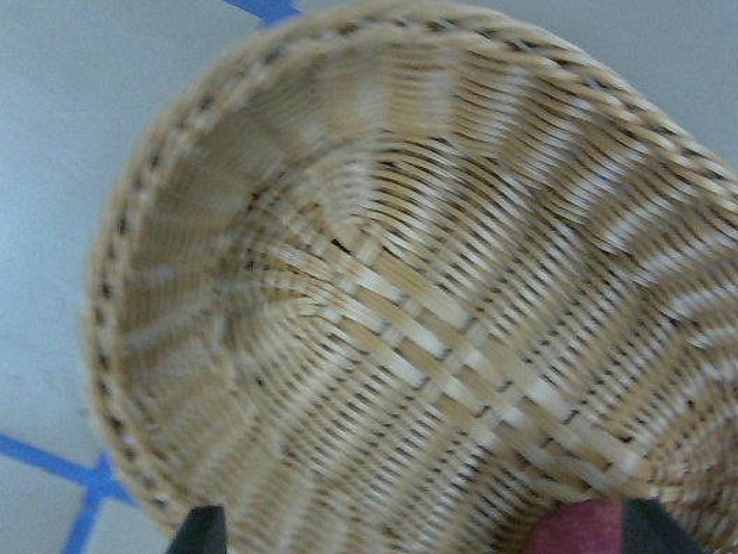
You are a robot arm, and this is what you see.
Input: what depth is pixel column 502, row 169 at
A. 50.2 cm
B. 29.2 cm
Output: B.
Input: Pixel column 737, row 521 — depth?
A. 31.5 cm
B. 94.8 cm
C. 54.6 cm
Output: A.
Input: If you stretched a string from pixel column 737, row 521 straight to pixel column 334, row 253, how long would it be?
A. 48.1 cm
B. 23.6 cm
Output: B.
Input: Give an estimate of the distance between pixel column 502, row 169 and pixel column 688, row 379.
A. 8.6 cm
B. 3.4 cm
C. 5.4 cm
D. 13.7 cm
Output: D.
